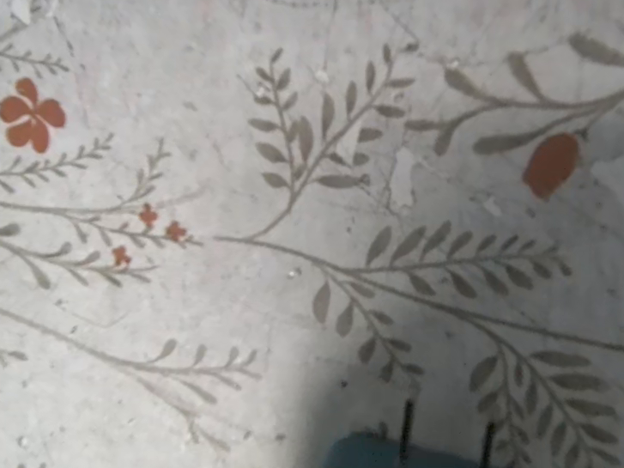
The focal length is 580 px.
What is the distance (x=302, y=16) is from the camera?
105mm

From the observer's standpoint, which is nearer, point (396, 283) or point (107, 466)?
point (396, 283)

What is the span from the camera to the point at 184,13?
4.44 inches

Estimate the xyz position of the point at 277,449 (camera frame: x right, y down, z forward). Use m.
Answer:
(-0.006, 0.039, 0.116)

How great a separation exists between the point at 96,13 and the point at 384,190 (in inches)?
2.54

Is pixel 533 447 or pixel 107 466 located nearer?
pixel 533 447

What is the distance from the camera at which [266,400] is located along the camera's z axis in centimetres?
11.6

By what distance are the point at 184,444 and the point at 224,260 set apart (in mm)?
37

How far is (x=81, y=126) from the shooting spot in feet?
0.404

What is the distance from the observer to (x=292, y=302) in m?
0.112

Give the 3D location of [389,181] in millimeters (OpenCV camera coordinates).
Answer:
(14, -9, 103)

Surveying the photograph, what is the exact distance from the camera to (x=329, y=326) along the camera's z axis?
0.110 metres

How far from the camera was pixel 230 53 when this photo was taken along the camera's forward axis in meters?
0.111

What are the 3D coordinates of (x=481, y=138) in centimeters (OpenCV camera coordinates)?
(2.9, -1.5, 9.6)

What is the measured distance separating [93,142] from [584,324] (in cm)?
9.9

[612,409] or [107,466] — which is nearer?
[612,409]

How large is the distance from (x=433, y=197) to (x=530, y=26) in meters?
0.031

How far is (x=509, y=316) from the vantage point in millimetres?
98

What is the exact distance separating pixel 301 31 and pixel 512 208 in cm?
4.8

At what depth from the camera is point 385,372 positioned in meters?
0.107
